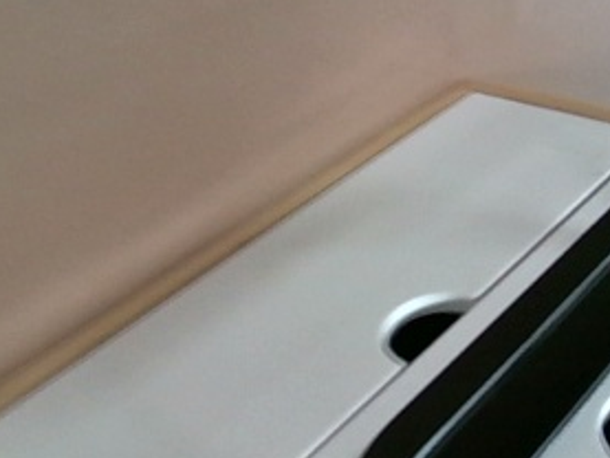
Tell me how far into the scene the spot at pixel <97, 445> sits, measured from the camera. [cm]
28.1 cm
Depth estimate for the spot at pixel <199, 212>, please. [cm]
34.8 cm
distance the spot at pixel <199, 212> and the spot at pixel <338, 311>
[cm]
7.4 cm
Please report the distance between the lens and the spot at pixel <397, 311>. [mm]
309 mm
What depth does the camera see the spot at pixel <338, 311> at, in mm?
314 mm
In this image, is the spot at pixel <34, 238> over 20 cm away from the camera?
yes
